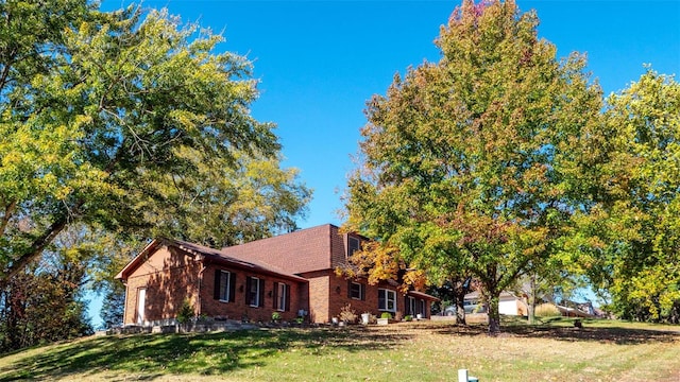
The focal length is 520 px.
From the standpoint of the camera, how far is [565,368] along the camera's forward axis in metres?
14.2

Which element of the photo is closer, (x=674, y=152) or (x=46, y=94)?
(x=46, y=94)

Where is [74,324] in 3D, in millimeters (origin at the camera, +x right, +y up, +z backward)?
(-17276, -8690, -33969)

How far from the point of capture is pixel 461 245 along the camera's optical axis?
19.9 metres

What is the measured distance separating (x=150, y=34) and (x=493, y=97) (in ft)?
44.2

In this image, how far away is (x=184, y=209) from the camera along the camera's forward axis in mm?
21031

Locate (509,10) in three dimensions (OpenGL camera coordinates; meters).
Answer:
(8.01, 8.56, -24.64)

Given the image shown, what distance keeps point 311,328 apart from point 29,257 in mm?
12932

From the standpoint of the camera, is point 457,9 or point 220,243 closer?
point 457,9

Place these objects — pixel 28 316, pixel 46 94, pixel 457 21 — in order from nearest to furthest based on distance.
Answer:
pixel 46 94
pixel 457 21
pixel 28 316

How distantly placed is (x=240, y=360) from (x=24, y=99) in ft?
37.8

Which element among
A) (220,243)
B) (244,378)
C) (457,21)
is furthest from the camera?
(220,243)

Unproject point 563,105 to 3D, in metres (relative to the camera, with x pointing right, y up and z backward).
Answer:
(8.99, 3.44, -20.95)

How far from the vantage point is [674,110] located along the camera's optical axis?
21688 mm

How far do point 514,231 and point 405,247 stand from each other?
13.6 feet

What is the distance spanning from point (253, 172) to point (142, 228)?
28149 mm

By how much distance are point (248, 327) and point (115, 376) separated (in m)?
9.48

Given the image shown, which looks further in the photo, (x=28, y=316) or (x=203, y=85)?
(x=28, y=316)

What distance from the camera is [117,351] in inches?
765

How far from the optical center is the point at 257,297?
29.2 metres

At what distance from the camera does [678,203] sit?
19.9 m

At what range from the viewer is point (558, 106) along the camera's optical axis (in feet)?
69.9

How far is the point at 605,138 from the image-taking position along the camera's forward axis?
2139 centimetres
